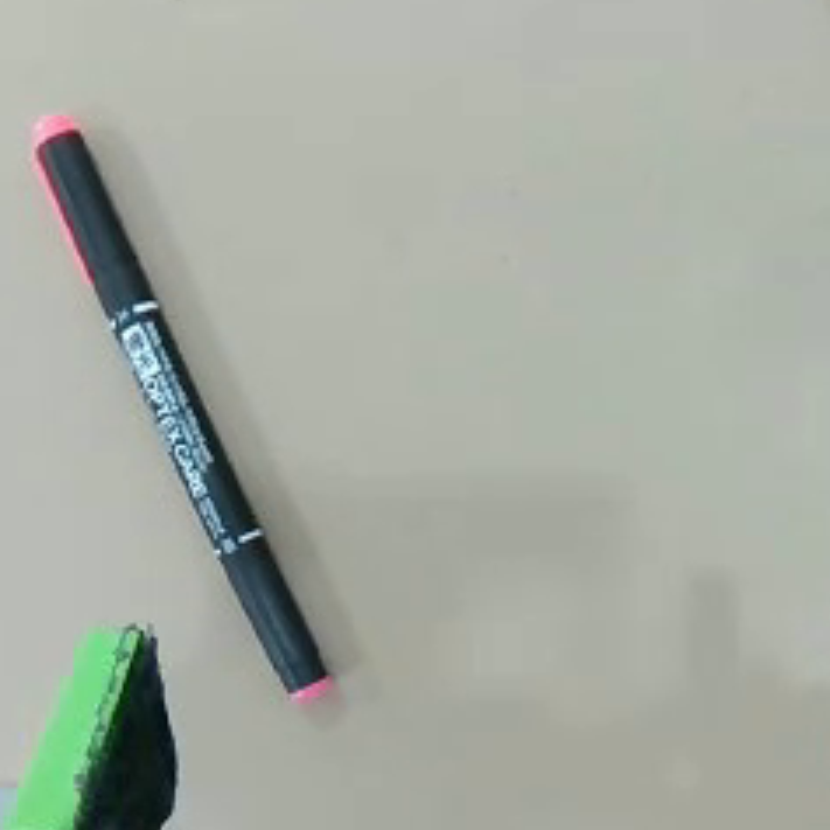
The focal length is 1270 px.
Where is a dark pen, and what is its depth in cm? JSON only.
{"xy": [180, 415], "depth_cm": 24.8}
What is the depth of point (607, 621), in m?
0.240
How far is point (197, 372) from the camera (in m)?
0.257
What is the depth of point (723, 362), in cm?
24.2
